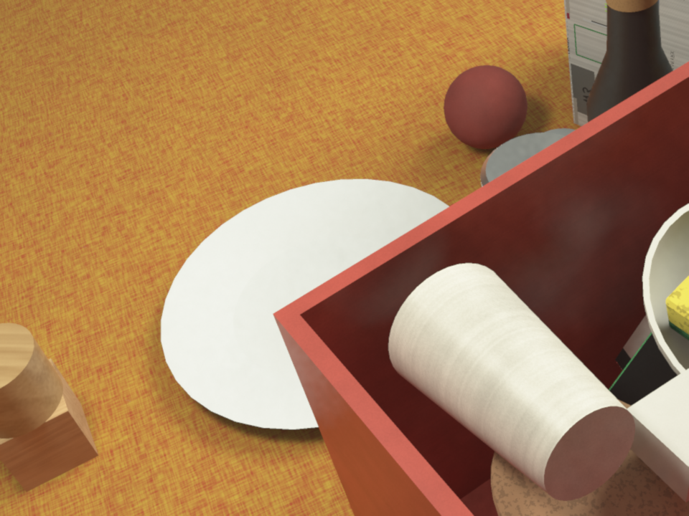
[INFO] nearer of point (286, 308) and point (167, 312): point (286, 308)
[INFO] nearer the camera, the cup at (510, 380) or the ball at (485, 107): the cup
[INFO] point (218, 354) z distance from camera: 756mm
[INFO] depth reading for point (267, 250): 826mm
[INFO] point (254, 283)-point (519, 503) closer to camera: point (519, 503)
